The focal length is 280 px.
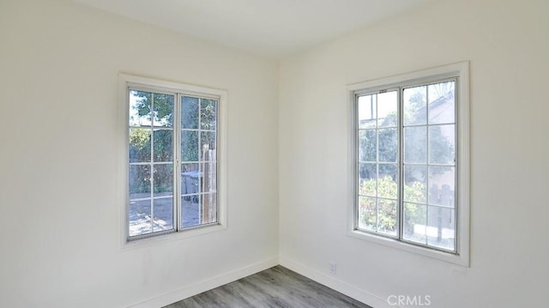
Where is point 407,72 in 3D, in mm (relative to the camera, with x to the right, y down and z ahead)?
(1209, -739, 2521)

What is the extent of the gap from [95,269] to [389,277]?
104 inches

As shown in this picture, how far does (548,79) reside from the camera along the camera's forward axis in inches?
72.0

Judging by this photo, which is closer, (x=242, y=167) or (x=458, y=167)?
(x=458, y=167)

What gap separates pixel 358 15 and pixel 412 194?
5.67 feet

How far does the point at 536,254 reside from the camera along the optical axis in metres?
1.88

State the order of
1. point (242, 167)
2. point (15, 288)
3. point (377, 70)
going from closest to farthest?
point (15, 288), point (377, 70), point (242, 167)

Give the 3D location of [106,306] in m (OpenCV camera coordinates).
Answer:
(-1.48, 1.34, 2.45)

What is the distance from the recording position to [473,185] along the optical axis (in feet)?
7.04

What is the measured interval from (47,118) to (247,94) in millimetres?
2018

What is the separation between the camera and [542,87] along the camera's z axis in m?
1.85

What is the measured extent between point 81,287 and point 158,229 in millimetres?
760

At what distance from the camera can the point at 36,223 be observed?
7.08ft

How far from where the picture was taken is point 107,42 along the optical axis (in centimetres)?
248

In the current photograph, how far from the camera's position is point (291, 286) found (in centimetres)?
318

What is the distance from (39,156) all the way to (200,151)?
1.40m

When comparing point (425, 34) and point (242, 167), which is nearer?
point (425, 34)

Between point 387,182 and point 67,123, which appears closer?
point 67,123

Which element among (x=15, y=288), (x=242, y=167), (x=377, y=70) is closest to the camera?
(x=15, y=288)

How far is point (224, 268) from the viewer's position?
10.7 ft

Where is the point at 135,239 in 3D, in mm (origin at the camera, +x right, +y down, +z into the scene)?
(-1336, 827, 2682)

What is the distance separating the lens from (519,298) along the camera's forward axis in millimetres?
1934

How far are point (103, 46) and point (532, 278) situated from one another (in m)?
3.76
